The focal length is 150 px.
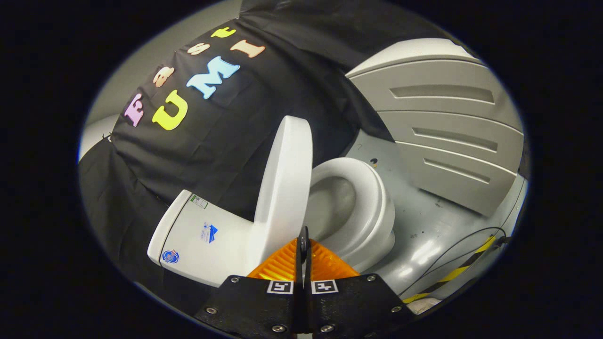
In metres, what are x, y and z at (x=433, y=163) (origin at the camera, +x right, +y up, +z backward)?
(0.337, 0.039, -0.308)

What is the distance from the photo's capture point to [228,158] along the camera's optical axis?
963 mm

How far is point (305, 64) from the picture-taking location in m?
0.809

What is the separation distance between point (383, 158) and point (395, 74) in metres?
0.746

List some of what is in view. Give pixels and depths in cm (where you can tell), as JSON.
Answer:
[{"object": "open seat", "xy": [365, 202]}, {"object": "black cloth wall", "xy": [226, 132], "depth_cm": 90.2}, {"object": "toilet lid", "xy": [285, 179]}, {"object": "tank", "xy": [200, 238], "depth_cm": 32.3}, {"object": "grey panel", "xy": [447, 136]}, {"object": "grey floor", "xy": [424, 235], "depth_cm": 41.8}]

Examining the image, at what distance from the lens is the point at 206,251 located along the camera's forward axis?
303 millimetres

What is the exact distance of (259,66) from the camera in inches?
30.81

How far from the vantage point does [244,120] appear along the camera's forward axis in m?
0.907

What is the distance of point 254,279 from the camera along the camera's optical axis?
0.065 m

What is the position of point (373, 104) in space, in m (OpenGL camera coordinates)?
(0.148, 0.181, -0.284)

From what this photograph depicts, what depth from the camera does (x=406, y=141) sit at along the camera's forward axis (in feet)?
1.058

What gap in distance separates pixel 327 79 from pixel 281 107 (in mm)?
406

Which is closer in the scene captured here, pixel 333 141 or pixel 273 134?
pixel 273 134

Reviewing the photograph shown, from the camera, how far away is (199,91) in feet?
2.426

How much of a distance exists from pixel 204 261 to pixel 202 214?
0.597 feet

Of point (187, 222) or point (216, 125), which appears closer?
point (187, 222)

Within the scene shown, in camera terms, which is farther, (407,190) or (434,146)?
(407,190)

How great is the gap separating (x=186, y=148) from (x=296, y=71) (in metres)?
1.008
